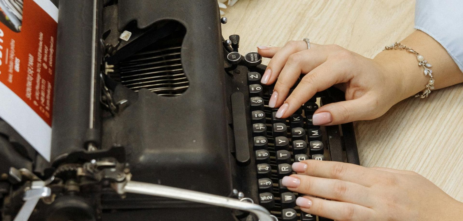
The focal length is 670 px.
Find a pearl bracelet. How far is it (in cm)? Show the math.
Position in the image: (420, 64)
Opposite edges: (398, 42), (433, 89)
Apparent size = sqrt((433 - 398)^2 + (89 - 42)^2) = 59 px
Real size: about 6.2 cm
Distance from the camera = focal length * real size / apparent size = 670 * 6.2 / 59 = 70.4 cm
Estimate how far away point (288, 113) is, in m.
0.654
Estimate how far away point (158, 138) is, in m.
0.560
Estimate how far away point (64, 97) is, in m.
0.559
